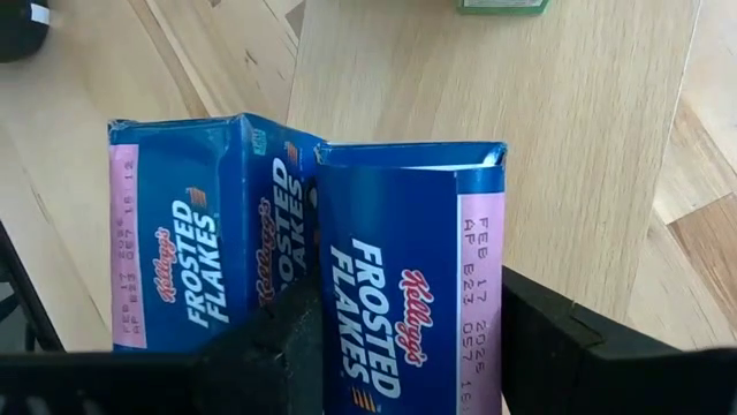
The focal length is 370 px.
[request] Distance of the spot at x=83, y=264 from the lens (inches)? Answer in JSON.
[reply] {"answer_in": 12.5}
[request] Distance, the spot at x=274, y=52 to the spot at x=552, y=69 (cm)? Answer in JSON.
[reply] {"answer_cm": 18.5}
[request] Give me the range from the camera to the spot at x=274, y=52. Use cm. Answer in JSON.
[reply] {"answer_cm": 26.8}
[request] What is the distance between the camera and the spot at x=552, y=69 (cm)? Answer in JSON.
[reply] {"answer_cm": 18.5}
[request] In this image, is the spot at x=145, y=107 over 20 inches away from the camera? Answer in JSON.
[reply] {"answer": false}
